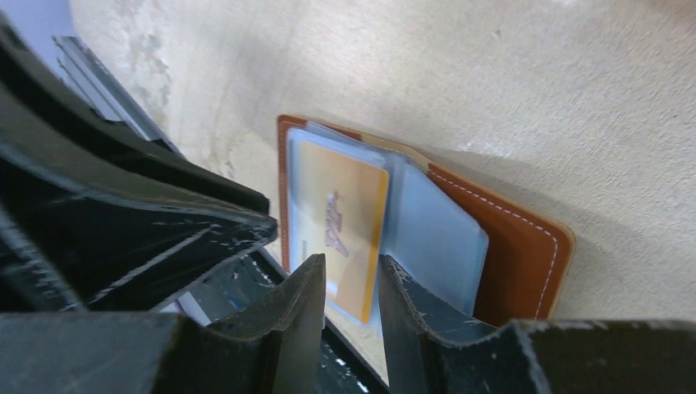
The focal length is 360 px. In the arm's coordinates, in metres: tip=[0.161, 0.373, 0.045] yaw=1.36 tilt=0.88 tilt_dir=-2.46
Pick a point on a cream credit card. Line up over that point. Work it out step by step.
Cream credit card: at (341, 185)
Where the gripper would land: (398, 241)
Gap right in the picture ≈ -0.022 m
Gap up in the picture ≈ 0.027 m
Picture right, in the arm's axes = (cos(yaw), sin(yaw)) = (cos(1.36), sin(1.36)) = (0.209, 0.978)
Picture up, in the arm's axes = (-sin(yaw), cos(yaw)) = (-0.978, 0.209)
Move = gap right × picture right + gap up × picture up = -0.022 × (0.209, 0.978) + 0.027 × (-0.978, 0.209) = (-0.031, -0.016) m
Target = tip + move = (0.161, 0.373) + (-0.031, -0.016) = (0.130, 0.357) m
Distance to move = √((-0.031)² + (-0.016)²) = 0.035 m
Lined up to begin with (within 0.02 m)? 0.035 ≥ 0.02, so no
